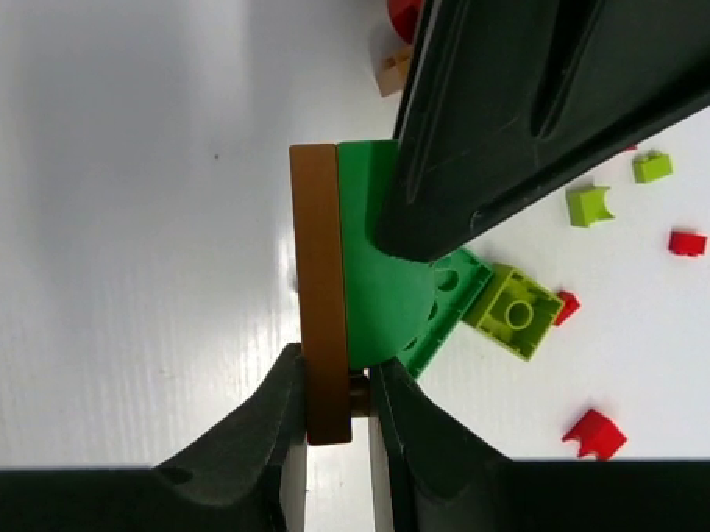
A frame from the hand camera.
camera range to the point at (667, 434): 32.6 centimeters
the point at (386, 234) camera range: 11.9 centimeters
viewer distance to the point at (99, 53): 23.4 centimeters
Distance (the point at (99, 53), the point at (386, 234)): 17.3 centimeters
